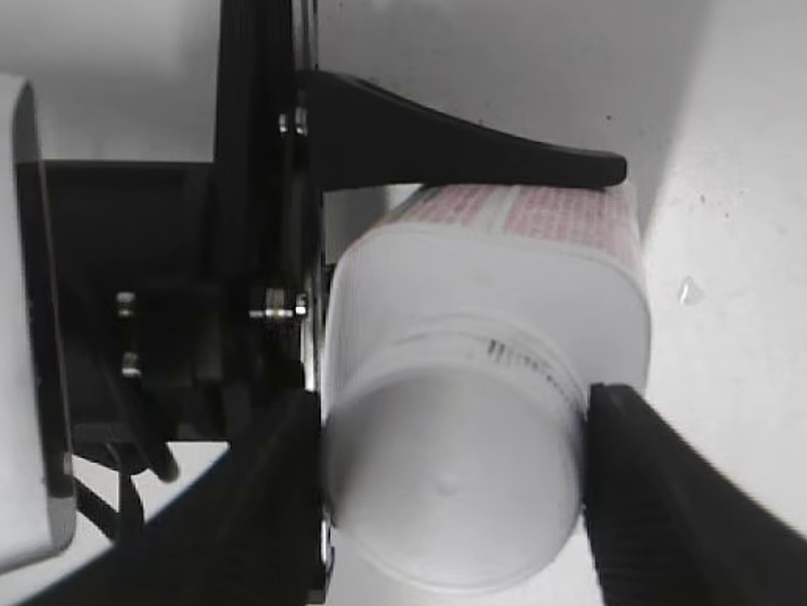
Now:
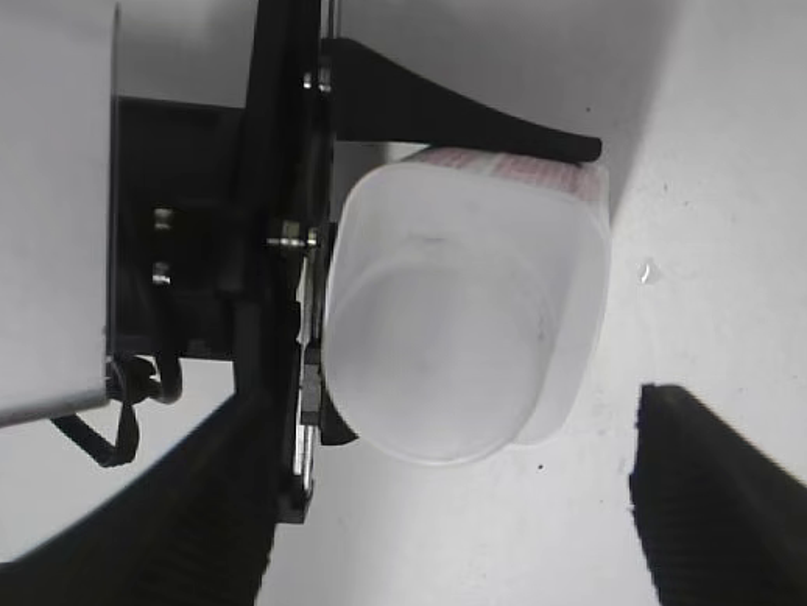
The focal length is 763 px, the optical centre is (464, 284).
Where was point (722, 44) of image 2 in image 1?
[758, 33]
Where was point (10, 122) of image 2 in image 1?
out of view
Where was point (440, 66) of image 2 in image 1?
[436, 80]
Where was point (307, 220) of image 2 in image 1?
[295, 280]
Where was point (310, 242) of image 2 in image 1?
[299, 310]
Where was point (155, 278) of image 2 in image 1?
[124, 370]
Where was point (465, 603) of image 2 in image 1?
out of view
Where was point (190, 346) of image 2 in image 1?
[179, 430]
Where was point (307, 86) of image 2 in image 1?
[283, 130]
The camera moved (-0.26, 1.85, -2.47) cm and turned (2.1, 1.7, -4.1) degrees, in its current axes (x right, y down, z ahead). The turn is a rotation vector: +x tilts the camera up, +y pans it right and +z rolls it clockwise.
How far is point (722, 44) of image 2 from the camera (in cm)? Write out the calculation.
In image 1: (758, 33)
Lens distortion: small
Without the rotation = (758, 33) rotated by (-2.1, -1.7, 4.1) degrees = (745, 86)
Shift in y = 86 - 44 = 42 px
Pixels from centre = 86 - 284 = -198 px
Depth = (focal length * move down - pixels from centre * move ahead) / shift = (763 * 1.85 - (-198) * (-2.47)) / 42 = (1411.55 - 489.06) / 42 = 922.49 / 42 = 22.0 cm
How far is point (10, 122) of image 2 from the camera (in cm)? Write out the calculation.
In image 1: out of view, so can't triangulate
Depth by eye ~ 11.6 cm
